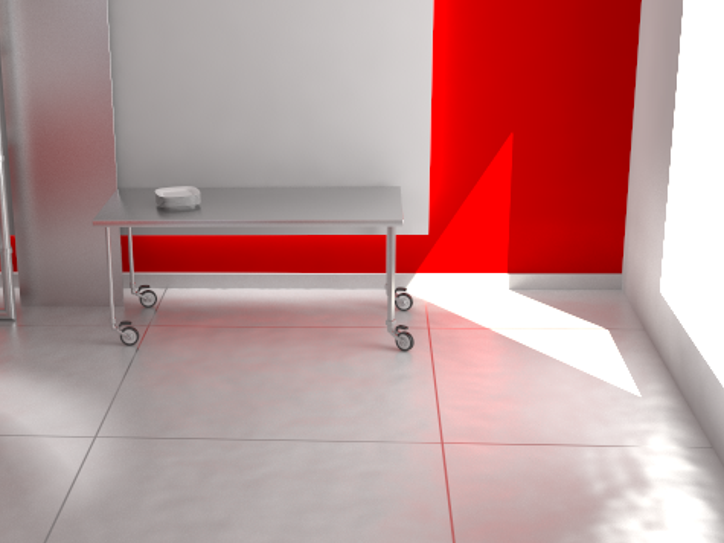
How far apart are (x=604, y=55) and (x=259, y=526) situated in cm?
367

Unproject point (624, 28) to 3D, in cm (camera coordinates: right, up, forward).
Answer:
(138, 129, 749)

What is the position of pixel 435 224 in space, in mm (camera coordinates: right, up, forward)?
(408, 261, 7801)

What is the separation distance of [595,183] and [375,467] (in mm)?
2811

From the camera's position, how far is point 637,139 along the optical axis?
7.49 meters

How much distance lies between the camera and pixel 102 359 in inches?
265

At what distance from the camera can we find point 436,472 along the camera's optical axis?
5.52 metres

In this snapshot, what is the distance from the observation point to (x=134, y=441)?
5766mm

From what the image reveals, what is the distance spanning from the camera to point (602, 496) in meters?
5.33

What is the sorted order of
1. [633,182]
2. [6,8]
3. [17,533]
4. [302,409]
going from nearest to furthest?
[17,533], [302,409], [6,8], [633,182]

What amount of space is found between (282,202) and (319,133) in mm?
514

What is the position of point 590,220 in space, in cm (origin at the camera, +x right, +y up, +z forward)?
(127, 28, 779)

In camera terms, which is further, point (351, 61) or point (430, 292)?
point (430, 292)

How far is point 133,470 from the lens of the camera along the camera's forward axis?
5481 mm

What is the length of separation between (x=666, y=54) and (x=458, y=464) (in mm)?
2444

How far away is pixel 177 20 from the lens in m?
7.18

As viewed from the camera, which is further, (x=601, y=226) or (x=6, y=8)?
(x=601, y=226)

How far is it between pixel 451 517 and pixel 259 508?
28.7 inches

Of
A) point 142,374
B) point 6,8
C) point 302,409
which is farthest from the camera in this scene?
point 6,8

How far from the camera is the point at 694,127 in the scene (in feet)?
21.7

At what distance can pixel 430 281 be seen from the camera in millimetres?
7877

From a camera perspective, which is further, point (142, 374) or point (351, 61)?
point (351, 61)

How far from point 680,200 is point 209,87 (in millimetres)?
2486
